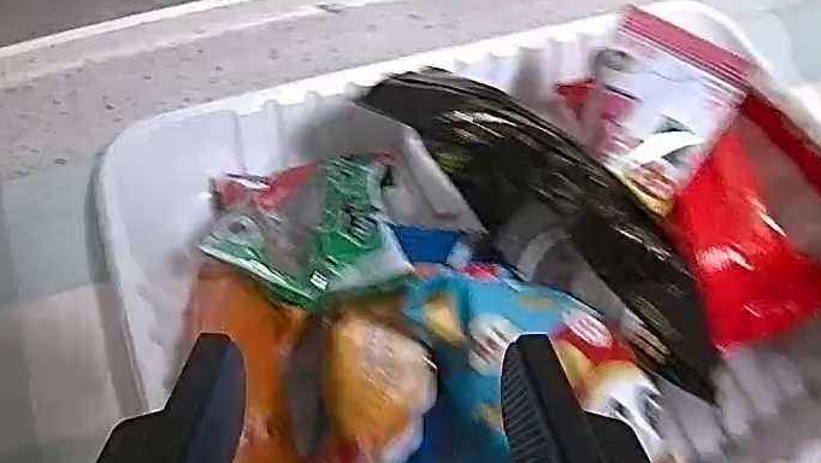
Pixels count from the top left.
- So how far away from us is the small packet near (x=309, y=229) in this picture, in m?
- 0.233 metres.
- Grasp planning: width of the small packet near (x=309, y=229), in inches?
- 2.2 inches.
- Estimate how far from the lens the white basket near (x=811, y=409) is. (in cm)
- 21.8 centimetres.
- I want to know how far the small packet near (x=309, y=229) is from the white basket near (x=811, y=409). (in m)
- 0.186 metres.
